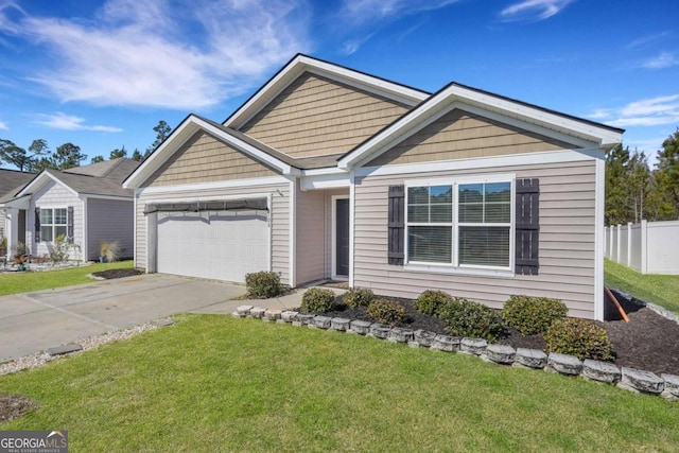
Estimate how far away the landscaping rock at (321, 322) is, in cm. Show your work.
Opposite edges: (308, 324), (330, 327)
Real size ≈ 37.1 cm
Apparent size = sqrt((330 - 308)^2 + (327 - 324)^2) = 22 px
Focal length ≈ 320 px
Depth = focal length * real size / apparent size = 320 * 37.1 / 22 = 539.6 cm
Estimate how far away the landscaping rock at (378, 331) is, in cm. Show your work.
Opposite edges: (370, 329), (389, 333)
Real size ≈ 31.0 cm
Apparent size = sqrt((389 - 370)^2 + (333 - 329)^2) = 19 px
Depth = focal length * real size / apparent size = 320 * 31.0 / 19 = 522.1 cm
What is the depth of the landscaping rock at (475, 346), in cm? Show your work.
Opposite edges: (459, 344), (486, 346)
Real size ≈ 36.9 cm
Apparent size = sqrt((486 - 459)^2 + (346 - 344)^2) = 27 px
Depth = focal length * real size / apparent size = 320 * 36.9 / 27 = 437.3 cm
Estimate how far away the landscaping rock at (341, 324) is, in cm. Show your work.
Opposite edges: (330, 324), (349, 324)
Real size ≈ 31.7 cm
Apparent size = 349 - 330 = 19 px
Depth = focal length * real size / apparent size = 320 * 31.7 / 19 = 533.9 cm
